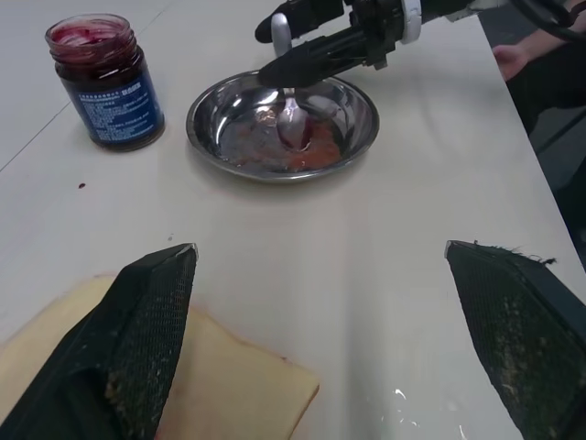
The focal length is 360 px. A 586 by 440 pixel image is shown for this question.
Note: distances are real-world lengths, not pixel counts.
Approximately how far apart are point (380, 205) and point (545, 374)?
180mm

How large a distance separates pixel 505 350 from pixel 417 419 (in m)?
0.103

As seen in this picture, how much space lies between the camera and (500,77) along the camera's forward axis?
0.352 metres

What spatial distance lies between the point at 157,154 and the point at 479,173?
0.240 metres

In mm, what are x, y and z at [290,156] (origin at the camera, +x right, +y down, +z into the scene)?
(-1, -49, 267)

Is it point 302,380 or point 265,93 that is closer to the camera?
point 302,380

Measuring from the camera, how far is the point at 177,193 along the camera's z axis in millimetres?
246

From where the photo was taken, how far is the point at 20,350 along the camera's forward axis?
173 mm

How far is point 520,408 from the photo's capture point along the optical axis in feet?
0.234

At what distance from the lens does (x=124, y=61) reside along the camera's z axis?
0.777ft

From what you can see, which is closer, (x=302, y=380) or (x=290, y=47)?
(x=302, y=380)

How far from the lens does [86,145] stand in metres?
0.281

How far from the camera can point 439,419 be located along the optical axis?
15.7 centimetres

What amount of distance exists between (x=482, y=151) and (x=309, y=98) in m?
0.145

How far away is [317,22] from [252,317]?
0.827 feet

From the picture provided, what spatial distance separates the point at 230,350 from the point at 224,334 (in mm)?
10

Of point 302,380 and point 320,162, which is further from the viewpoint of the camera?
point 320,162

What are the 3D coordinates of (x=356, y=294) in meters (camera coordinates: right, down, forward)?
(0.035, 0.039, 0.197)

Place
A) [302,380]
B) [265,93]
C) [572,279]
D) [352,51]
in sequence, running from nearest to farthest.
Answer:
1. [302,380]
2. [572,279]
3. [352,51]
4. [265,93]

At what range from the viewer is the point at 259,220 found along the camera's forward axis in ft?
0.757

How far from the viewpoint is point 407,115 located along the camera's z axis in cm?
30.6

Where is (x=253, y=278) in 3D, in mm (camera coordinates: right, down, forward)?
(-22, 31, 203)

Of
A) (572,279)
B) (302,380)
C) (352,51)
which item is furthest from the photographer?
(352,51)
